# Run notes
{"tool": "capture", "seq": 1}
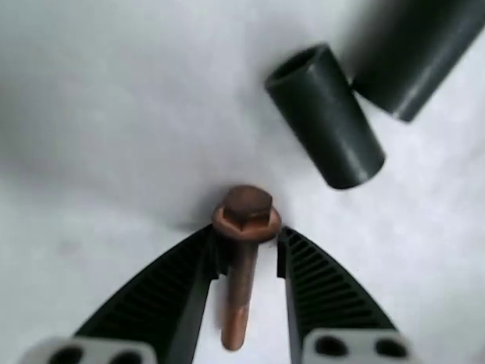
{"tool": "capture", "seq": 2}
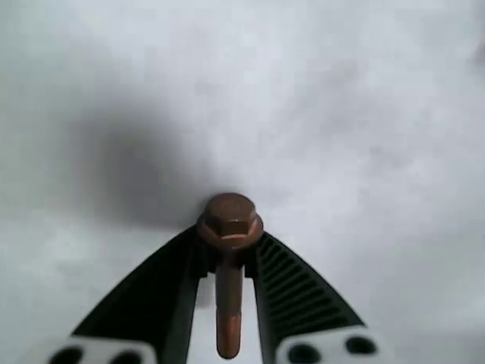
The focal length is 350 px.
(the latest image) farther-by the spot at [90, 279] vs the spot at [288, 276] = 0.05 meters
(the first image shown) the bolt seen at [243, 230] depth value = 0.11 meters
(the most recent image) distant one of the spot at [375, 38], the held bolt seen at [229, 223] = The held bolt seen at [229, 223]
